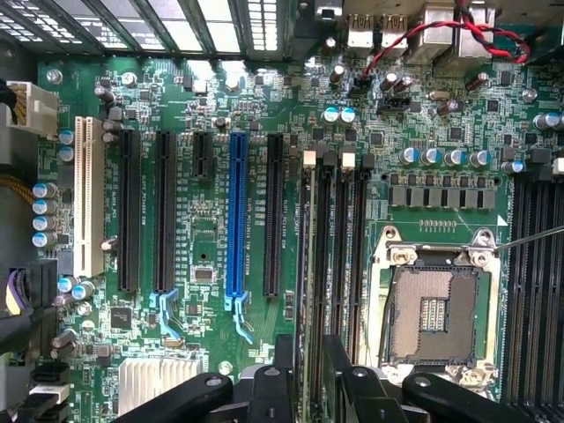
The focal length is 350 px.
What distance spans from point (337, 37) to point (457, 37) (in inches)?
2.44

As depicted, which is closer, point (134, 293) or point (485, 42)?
point (485, 42)

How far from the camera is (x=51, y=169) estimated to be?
197 millimetres

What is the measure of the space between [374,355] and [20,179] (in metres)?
0.223

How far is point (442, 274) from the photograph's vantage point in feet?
0.662

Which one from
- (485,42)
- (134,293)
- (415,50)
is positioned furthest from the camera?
(134,293)

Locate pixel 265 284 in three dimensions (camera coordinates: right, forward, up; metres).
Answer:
(-0.009, 0.196, -0.039)

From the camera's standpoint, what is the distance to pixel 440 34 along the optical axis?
169mm

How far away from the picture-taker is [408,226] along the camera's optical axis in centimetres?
20.2

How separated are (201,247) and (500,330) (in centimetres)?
18.5

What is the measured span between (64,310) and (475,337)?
0.242 m

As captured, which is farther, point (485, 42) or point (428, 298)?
point (428, 298)

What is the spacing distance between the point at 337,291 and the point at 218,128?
11.7 cm

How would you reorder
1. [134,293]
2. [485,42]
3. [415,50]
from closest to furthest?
1. [485,42]
2. [415,50]
3. [134,293]

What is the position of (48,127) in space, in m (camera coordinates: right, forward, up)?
(-0.127, 0.188, 0.048)

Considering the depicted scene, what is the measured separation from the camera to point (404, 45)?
181 millimetres

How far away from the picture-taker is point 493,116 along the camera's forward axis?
20.0 centimetres

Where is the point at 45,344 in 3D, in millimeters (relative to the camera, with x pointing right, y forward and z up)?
(-132, 192, -72)

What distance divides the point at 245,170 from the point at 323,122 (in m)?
0.053

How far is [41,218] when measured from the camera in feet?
0.621

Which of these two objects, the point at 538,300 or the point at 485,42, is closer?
the point at 485,42

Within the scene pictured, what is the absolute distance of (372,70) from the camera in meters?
0.196

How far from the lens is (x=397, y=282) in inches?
7.94
